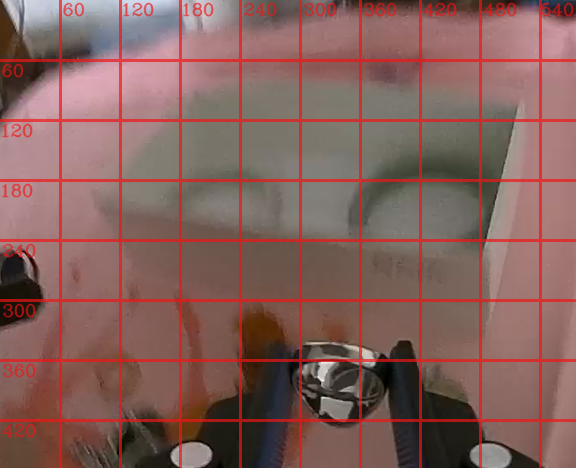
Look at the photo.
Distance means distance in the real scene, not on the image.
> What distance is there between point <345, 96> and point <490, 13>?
~13.2 centimetres
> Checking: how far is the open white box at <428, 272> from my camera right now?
~17.1 centimetres
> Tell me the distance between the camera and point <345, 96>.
~25.0 centimetres
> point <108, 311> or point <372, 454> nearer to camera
point <372, 454>
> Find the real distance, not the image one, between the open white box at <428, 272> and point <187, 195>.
~16.6 centimetres
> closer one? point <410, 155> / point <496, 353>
point <496, 353>
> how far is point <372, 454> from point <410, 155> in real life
~15.0 centimetres
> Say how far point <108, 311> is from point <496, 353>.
~18.5 centimetres
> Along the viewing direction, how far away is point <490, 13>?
~29.4 centimetres
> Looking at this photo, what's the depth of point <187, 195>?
~29.4 centimetres
